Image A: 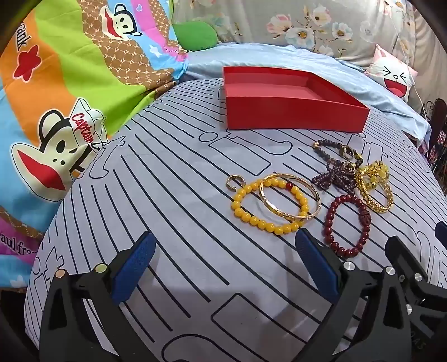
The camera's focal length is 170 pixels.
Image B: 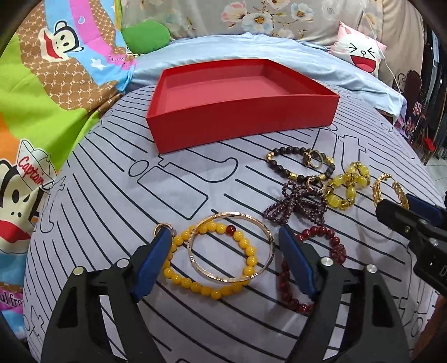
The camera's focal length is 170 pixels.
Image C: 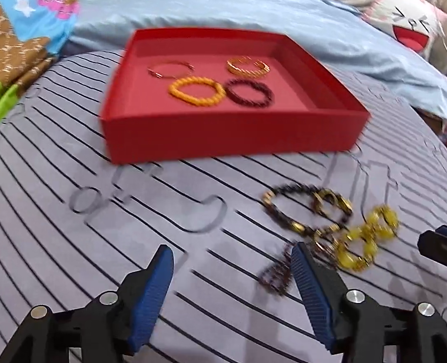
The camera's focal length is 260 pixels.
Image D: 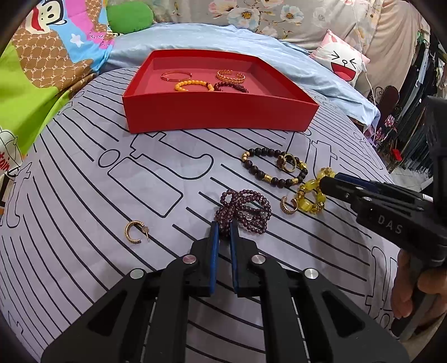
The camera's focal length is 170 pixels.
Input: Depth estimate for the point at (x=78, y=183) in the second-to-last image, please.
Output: I'd say 18.7 cm.
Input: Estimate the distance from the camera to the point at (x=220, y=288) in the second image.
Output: Its depth is about 10.1 cm.
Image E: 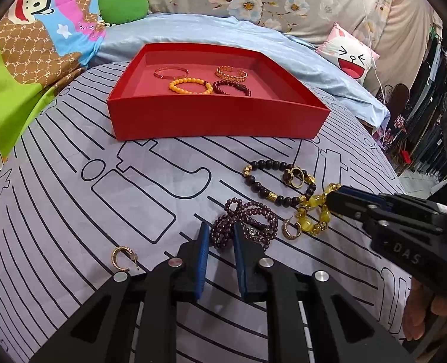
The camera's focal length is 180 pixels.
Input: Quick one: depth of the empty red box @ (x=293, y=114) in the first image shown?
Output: Roughly 21.2 cm from the viewpoint.
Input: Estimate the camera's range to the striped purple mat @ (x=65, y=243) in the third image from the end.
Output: It's about 15.2 cm away.
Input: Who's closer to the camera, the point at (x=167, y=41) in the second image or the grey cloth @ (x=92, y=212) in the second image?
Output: The grey cloth @ (x=92, y=212) in the second image, it seems.
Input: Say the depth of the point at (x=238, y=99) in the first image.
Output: 19.6 cm or so.
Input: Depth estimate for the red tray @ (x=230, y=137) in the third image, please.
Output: The camera is 20.4 cm from the red tray @ (x=230, y=137) in the third image.
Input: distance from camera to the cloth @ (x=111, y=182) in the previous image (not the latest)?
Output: I'd estimate 13.4 cm.
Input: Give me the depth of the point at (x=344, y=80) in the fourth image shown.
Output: Maybe 76.5 cm.
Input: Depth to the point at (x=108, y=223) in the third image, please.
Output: Around 16.9 cm.
